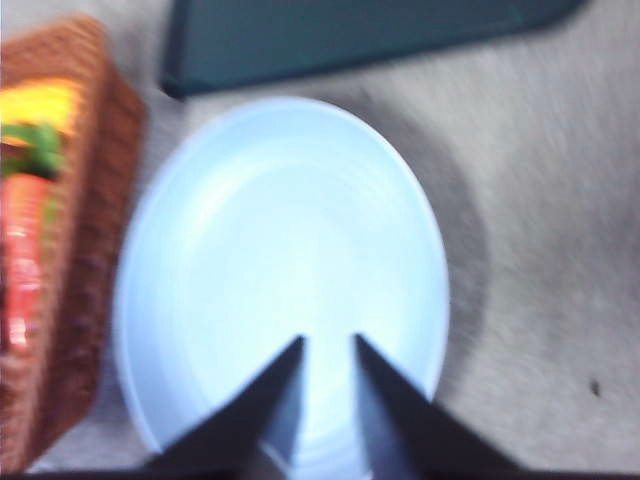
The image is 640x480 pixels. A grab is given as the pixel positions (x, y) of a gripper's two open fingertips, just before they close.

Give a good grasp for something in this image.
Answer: [[201, 127], [240, 193]]

